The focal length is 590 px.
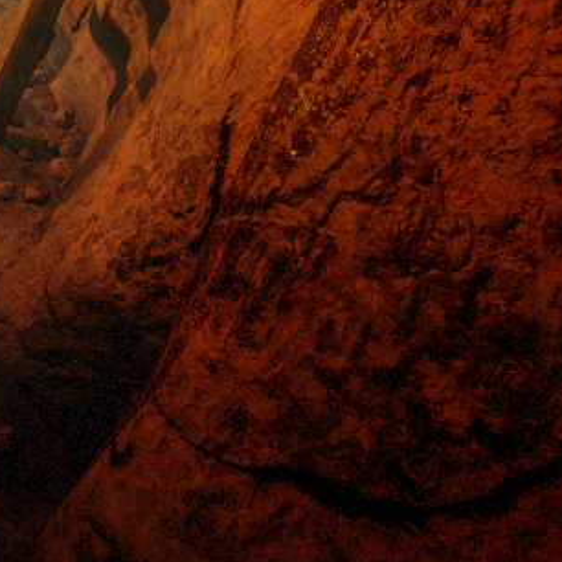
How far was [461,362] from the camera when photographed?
1.67m

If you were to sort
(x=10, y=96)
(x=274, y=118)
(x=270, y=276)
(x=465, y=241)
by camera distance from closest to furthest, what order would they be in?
1. (x=465, y=241)
2. (x=270, y=276)
3. (x=274, y=118)
4. (x=10, y=96)

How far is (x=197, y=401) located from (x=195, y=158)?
1.09m

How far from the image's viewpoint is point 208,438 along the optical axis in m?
2.12

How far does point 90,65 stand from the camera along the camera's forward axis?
16.8 ft

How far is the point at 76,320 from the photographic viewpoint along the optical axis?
9.80 feet

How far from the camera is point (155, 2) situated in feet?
13.5

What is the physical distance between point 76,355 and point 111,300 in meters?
0.41

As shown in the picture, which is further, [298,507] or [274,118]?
[274,118]

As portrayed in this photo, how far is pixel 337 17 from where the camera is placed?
6.68ft

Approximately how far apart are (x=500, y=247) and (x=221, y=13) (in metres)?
2.07

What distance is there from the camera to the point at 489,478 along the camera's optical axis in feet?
5.37

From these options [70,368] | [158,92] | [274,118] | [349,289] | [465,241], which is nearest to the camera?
[465,241]

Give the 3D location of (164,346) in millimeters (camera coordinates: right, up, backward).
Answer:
(-598, -314, -2926)

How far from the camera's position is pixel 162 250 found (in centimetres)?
272

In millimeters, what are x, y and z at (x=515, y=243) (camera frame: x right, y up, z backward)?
(564, 106, -1586)

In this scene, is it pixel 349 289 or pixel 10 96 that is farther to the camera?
pixel 10 96

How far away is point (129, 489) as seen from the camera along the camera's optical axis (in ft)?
7.14

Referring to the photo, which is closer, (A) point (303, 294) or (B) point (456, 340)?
(B) point (456, 340)

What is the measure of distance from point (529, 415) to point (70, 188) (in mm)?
3692

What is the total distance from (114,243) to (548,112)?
80.3 inches

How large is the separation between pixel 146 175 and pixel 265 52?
1.02 meters

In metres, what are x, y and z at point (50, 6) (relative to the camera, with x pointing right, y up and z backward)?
(-1.60, 1.91, -3.69)
